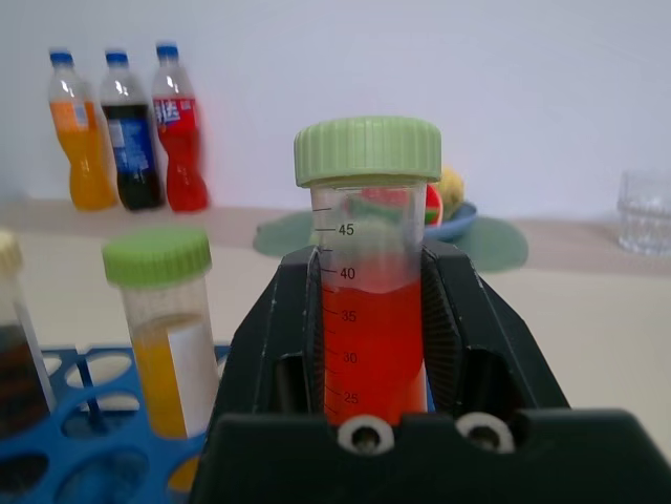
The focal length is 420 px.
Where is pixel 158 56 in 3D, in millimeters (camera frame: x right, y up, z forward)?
(-259, 296, 624)

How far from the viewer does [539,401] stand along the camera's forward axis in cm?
6.4

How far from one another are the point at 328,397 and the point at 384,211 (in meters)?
0.050

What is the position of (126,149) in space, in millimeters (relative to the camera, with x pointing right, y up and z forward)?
(-324, 162, 658)

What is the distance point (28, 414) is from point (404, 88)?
55.2cm

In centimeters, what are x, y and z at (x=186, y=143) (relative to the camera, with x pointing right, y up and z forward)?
(-22.4, 16.9, 64.8)

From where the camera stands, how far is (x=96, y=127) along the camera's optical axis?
2.260ft

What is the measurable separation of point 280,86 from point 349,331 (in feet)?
1.937

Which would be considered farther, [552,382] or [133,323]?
[133,323]

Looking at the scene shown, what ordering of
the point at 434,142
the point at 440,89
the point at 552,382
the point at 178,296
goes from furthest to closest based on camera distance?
the point at 440,89 → the point at 178,296 → the point at 434,142 → the point at 552,382

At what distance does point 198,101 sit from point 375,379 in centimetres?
65.9

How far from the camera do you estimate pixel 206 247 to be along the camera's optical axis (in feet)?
0.447

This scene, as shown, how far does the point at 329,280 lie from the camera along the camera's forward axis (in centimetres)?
9.5

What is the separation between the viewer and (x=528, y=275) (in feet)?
1.281

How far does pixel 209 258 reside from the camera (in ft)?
0.449

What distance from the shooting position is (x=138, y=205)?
0.689 metres

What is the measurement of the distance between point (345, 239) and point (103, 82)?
27.97 inches

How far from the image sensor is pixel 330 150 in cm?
8.2

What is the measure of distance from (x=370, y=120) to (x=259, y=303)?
4.1cm

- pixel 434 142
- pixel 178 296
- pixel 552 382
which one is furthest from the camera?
pixel 178 296

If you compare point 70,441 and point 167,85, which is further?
point 167,85

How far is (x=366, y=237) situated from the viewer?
87mm

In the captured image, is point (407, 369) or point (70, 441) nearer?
point (407, 369)
